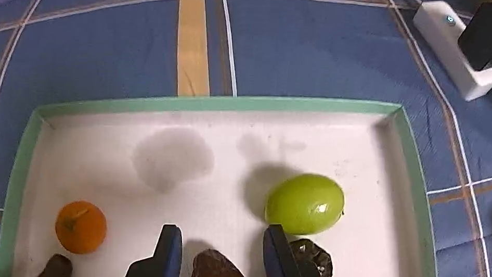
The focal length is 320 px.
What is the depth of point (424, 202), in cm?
18.0
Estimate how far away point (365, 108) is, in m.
0.216
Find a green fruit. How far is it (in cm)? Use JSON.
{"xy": [305, 204], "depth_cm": 17.7}
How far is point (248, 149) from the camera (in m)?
0.229
